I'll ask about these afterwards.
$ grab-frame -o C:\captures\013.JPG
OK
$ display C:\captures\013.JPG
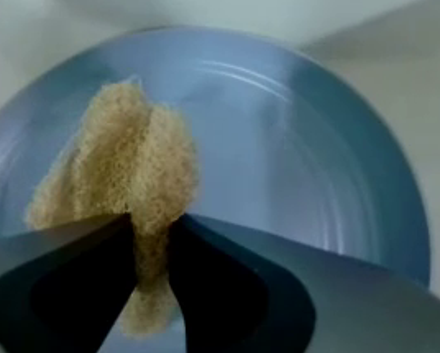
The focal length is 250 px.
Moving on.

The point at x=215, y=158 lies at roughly 6.3 in from the camera.
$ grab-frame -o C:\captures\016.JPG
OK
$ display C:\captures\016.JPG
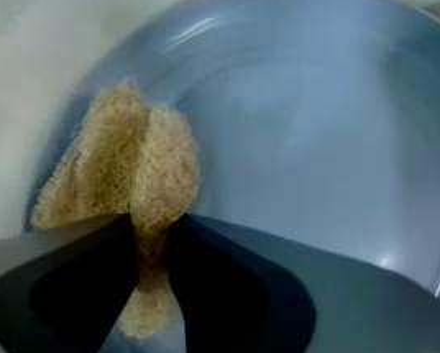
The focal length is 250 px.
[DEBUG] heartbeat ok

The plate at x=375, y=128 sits 5.4 in from the camera.
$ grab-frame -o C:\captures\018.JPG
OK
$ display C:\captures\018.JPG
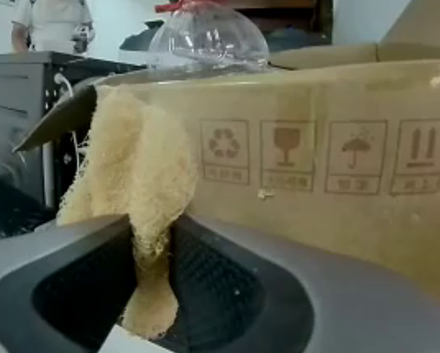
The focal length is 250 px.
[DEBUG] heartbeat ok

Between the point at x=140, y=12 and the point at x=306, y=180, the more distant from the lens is the point at x=140, y=12.
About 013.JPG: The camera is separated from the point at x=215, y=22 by 5.5 in.
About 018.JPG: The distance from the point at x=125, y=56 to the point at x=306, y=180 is 49.6 in.
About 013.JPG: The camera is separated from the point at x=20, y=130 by 5.3 in.
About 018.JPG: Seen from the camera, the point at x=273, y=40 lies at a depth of 43.4 in.
